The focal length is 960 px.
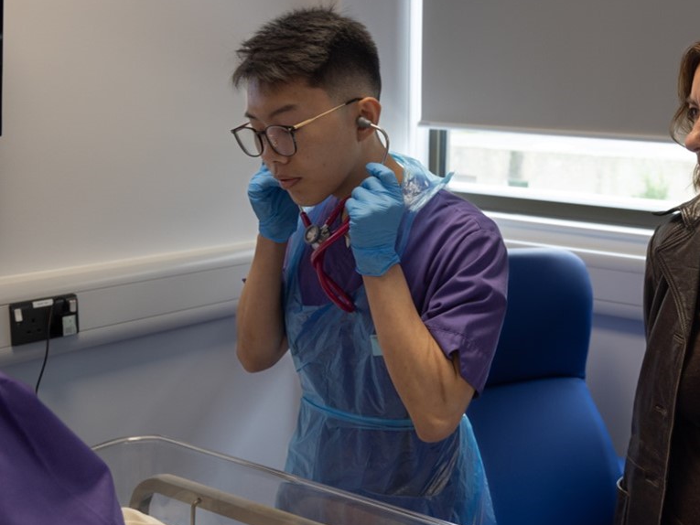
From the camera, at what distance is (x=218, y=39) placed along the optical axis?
243cm

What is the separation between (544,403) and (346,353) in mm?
890

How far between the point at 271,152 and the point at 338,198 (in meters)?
0.18

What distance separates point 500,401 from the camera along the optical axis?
7.18 feet

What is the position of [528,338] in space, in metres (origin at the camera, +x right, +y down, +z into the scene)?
(0.41, 0.18, 2.19)

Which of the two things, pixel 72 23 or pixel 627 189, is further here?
pixel 627 189

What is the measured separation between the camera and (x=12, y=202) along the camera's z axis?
6.65 feet

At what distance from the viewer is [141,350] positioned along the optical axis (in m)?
2.32

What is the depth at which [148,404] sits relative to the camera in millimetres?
2371

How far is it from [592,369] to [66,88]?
152 cm

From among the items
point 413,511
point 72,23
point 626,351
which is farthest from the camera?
point 626,351

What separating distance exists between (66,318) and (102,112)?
1.56 ft

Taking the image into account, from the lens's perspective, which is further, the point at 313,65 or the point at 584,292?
the point at 584,292

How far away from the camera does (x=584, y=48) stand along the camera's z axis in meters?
2.53

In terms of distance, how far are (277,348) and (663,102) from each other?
1.32 m

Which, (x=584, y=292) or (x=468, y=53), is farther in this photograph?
(x=468, y=53)

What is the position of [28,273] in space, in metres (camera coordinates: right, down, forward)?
(-0.69, 0.02, 2.08)

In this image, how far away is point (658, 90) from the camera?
2413mm

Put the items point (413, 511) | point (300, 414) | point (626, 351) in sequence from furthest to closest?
point (626, 351)
point (300, 414)
point (413, 511)

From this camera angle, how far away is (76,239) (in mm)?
2167

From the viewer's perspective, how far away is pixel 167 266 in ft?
7.54

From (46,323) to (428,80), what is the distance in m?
1.38

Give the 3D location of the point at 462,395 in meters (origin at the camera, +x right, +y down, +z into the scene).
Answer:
(0.16, 0.19, 1.37)
